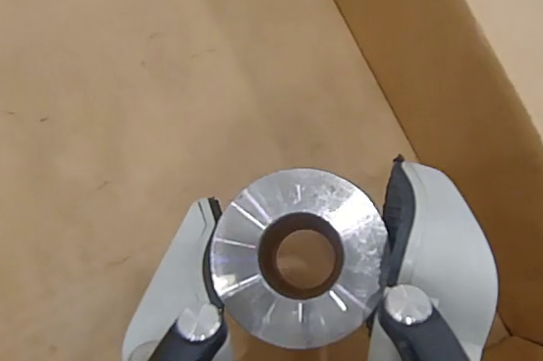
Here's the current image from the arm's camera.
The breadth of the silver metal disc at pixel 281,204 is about 3.9 cm.
